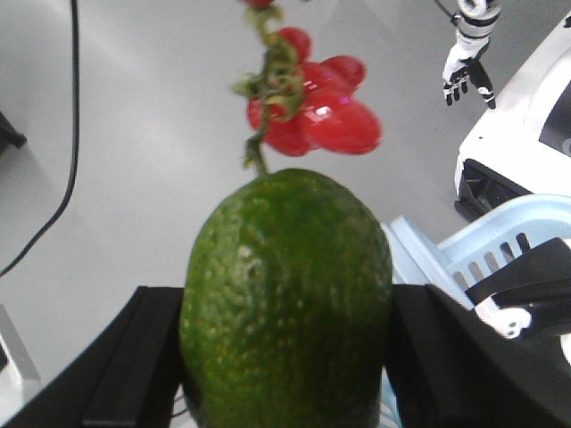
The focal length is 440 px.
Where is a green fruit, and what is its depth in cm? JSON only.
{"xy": [284, 316], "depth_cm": 9.0}
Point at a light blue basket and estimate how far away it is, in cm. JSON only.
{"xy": [528, 220], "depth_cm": 40.3}
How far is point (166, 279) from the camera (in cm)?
128.2
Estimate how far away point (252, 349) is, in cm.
9.0
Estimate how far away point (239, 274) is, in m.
0.090
